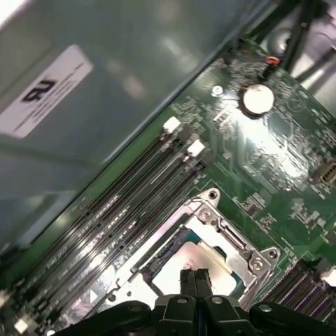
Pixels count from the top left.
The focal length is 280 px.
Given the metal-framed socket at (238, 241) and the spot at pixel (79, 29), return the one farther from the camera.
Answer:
metal-framed socket at (238, 241)
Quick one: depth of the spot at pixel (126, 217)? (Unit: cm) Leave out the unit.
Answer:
18.2
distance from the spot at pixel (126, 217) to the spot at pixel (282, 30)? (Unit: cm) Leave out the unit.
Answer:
17.7
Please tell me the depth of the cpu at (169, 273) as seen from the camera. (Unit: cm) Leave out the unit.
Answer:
17.3
